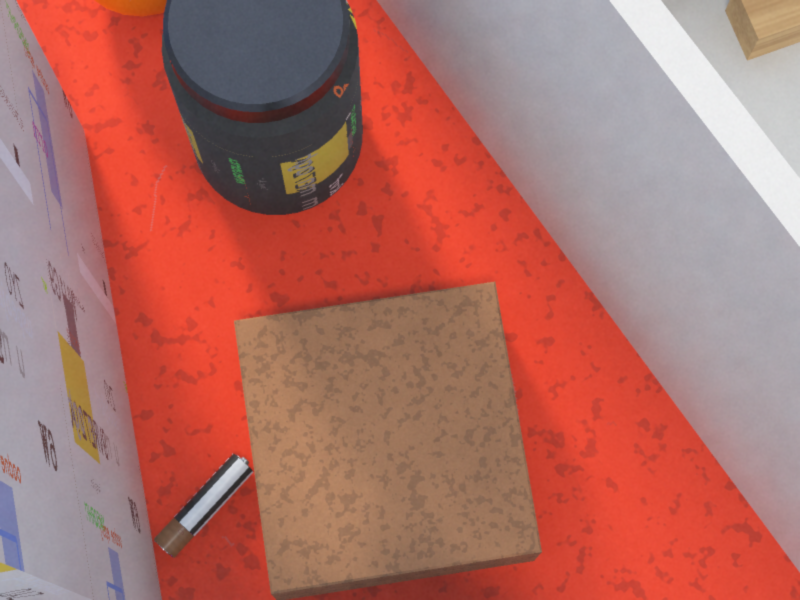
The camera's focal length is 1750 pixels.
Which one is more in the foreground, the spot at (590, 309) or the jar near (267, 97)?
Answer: jar near (267, 97)
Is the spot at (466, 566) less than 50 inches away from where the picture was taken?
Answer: yes
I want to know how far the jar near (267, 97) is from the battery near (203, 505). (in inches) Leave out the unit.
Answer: 6.5
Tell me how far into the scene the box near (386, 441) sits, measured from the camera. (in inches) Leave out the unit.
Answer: 24.8
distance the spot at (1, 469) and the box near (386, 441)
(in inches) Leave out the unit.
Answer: 9.9
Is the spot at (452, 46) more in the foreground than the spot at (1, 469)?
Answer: no
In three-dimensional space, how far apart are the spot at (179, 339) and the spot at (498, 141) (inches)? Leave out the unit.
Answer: 5.7
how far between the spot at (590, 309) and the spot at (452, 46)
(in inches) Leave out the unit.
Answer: 4.6
